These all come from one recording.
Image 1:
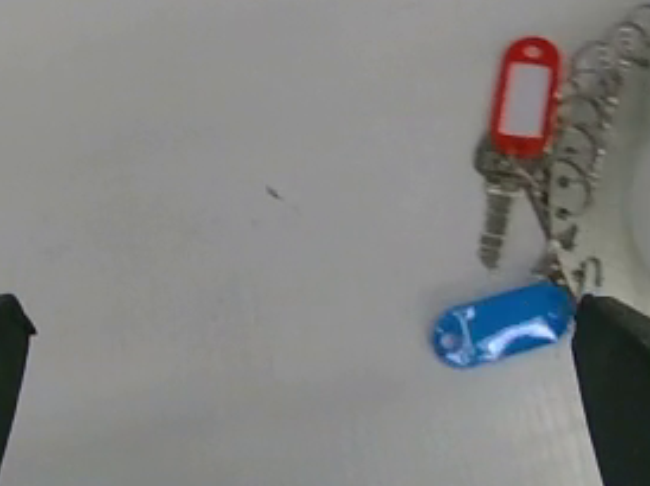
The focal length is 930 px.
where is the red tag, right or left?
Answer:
Right.
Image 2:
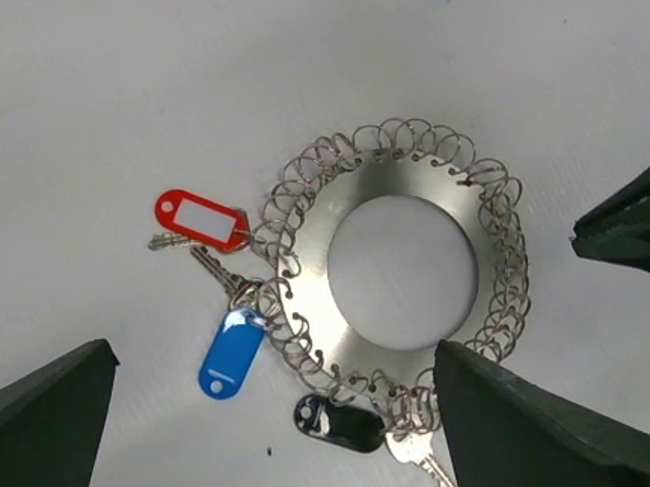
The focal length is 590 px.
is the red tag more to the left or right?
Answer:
Left.
